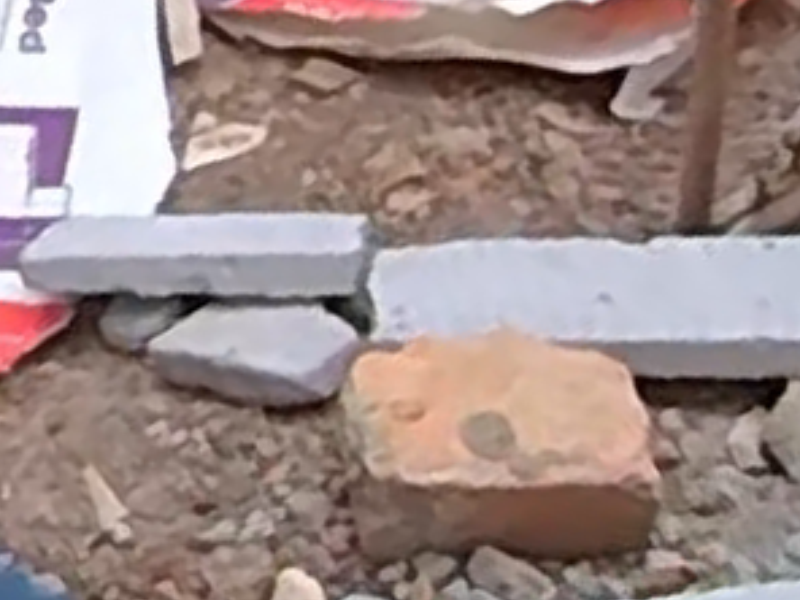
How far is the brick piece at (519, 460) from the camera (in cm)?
68.9
